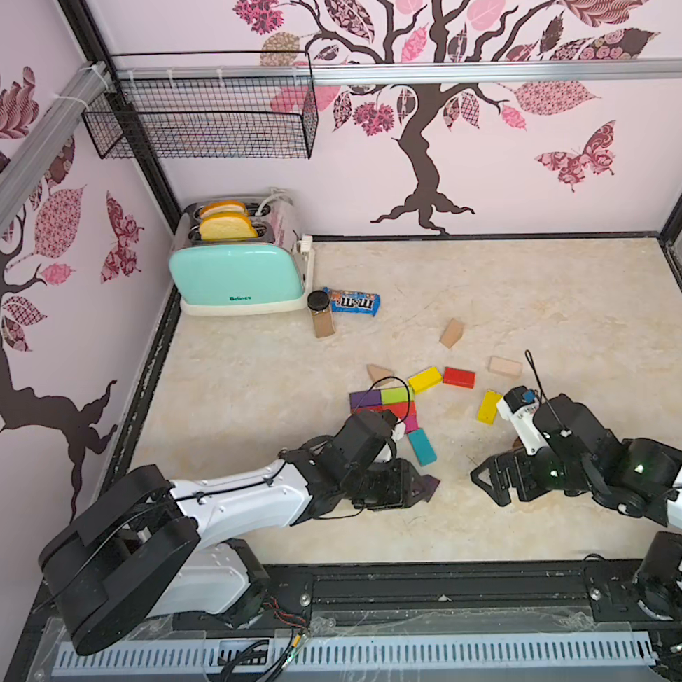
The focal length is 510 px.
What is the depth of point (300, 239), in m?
1.06
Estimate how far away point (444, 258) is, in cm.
119.9
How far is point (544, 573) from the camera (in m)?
0.79
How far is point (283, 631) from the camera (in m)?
0.72
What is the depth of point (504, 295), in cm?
112.1
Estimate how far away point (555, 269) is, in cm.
117.2
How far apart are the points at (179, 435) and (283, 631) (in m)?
0.38
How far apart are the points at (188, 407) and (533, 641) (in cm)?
69.6
